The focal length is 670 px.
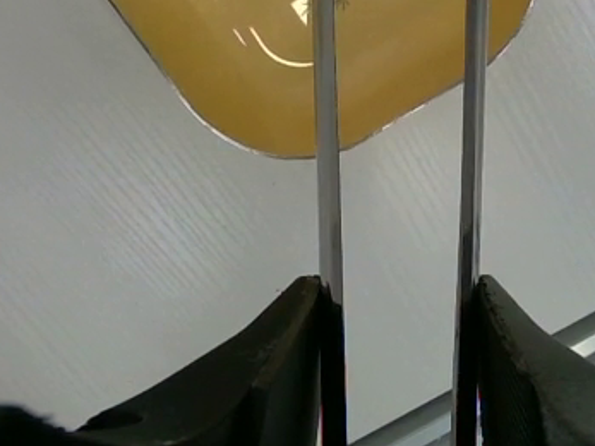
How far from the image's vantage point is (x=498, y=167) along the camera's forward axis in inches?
11.19

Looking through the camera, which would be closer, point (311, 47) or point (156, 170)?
point (311, 47)

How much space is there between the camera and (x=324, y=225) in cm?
29.7

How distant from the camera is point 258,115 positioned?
26.5cm

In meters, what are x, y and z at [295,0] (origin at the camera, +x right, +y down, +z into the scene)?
(0.000, -0.087, 0.263)

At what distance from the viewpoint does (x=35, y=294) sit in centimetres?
32.8

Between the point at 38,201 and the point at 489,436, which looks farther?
the point at 38,201

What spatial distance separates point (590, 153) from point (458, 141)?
5.9 cm

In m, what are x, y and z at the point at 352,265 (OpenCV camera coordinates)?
(0.026, 0.019, 0.308)

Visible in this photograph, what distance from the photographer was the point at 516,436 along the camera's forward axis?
0.088m

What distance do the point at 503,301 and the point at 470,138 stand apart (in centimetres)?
16.5

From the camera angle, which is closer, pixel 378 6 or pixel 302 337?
pixel 302 337

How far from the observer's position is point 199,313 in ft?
1.064

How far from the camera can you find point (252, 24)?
267 mm

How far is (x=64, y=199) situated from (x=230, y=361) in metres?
0.230

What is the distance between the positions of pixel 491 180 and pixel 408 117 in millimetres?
47

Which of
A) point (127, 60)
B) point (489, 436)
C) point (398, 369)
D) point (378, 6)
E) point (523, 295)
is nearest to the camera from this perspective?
point (489, 436)

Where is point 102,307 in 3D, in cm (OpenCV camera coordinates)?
(-9.0, 3.9, 32.8)

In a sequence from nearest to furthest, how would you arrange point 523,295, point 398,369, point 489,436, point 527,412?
point 527,412
point 489,436
point 523,295
point 398,369

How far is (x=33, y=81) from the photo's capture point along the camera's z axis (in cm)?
29.0

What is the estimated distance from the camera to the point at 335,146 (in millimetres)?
278

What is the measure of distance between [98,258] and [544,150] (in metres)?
0.205

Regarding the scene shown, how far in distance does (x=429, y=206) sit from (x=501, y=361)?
19.7 cm
